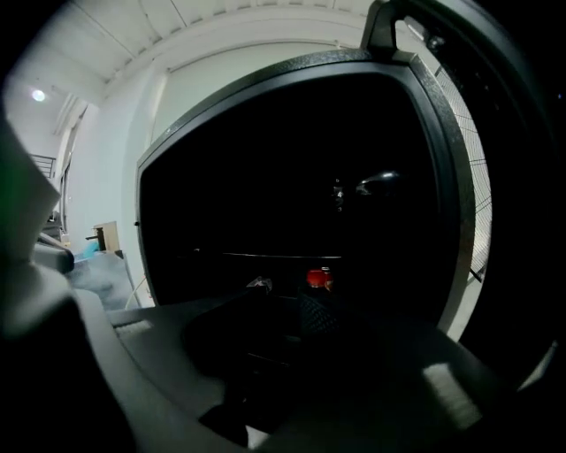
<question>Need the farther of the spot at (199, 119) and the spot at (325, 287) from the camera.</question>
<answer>The spot at (325, 287)</answer>
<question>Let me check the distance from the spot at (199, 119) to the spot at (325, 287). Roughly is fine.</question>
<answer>39 cm</answer>
